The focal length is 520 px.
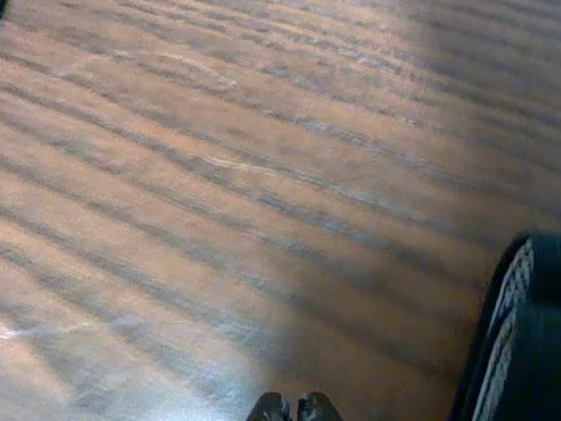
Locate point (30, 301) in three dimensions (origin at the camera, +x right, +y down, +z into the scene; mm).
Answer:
(-64, 23, 132)

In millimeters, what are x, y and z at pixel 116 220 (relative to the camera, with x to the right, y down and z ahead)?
(-42, 3, 133)

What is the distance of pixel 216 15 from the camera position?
0.14 metres

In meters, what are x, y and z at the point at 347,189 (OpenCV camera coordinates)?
(0.016, -0.005, 0.125)

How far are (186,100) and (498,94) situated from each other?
3.07 inches

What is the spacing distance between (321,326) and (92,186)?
6.9 cm

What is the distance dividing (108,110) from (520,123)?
10.4 centimetres

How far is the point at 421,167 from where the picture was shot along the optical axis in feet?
0.41

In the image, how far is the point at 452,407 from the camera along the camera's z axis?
0.11 metres

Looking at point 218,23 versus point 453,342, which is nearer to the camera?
point 453,342

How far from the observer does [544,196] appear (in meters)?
0.12

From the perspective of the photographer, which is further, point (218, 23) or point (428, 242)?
point (218, 23)

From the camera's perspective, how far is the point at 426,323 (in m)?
0.12

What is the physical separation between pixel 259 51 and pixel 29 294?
3.39 inches

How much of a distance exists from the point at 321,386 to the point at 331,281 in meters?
0.02

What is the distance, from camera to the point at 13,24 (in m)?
0.15

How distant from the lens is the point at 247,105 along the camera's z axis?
0.439 feet

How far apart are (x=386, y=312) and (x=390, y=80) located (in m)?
0.06

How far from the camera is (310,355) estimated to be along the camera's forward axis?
118mm

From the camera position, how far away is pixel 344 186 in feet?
0.41
